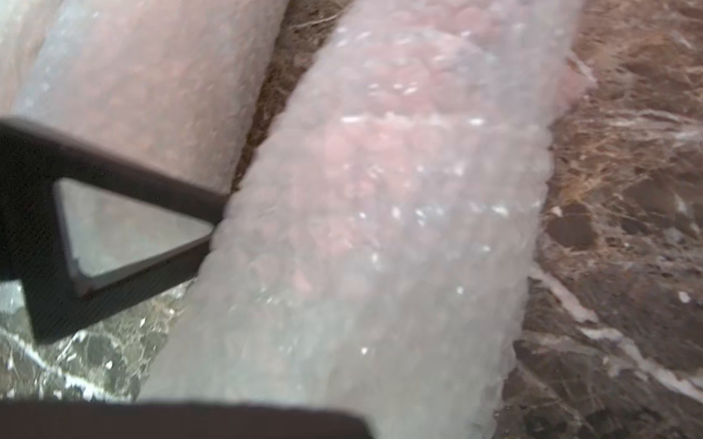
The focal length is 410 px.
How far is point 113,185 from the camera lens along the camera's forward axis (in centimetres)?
11.8

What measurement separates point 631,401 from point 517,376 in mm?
34

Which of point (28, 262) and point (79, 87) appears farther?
point (79, 87)

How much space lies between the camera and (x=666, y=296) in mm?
140

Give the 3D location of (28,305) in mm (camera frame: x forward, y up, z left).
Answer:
(111, -22, 91)

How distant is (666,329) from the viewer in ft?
0.449

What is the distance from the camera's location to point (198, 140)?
0.632 feet

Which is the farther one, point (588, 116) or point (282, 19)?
point (282, 19)

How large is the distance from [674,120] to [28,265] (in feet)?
0.716

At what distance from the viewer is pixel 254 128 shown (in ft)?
0.787

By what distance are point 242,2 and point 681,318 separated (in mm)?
220

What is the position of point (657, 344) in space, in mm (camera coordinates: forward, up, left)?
(137, -38, -100)

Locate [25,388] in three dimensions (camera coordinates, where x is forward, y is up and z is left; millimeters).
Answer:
(253, -101, 210)

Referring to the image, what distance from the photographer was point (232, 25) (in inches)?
7.90

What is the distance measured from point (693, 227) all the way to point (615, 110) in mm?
49

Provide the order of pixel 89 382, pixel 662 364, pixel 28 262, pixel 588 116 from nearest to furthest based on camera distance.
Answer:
pixel 28 262 < pixel 662 364 < pixel 588 116 < pixel 89 382

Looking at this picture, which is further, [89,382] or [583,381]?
[89,382]

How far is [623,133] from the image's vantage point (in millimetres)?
160

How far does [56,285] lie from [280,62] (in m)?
0.178

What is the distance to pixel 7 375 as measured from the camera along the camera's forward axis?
26.4 cm

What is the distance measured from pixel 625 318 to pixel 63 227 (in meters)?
0.180

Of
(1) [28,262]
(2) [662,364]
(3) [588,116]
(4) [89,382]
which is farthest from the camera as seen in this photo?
(4) [89,382]

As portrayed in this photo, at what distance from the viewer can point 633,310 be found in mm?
142
